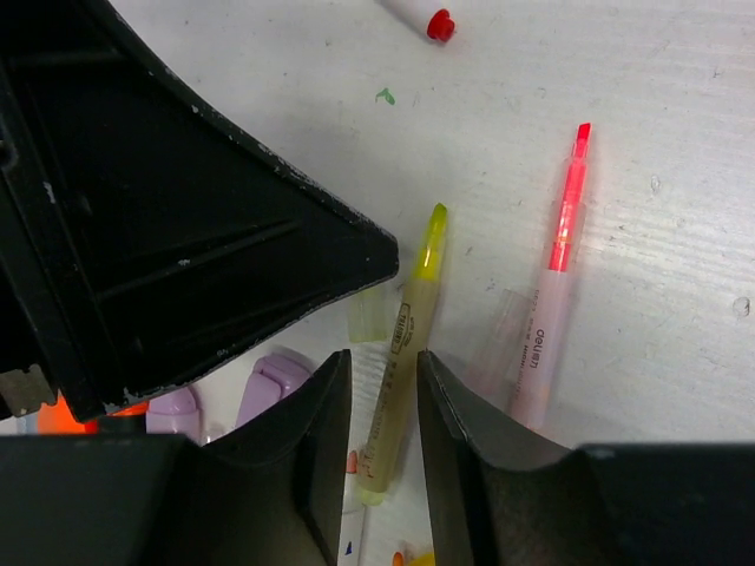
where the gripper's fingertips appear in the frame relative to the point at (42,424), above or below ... above
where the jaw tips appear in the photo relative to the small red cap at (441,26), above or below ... below
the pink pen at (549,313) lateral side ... right
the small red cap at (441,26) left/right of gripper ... right
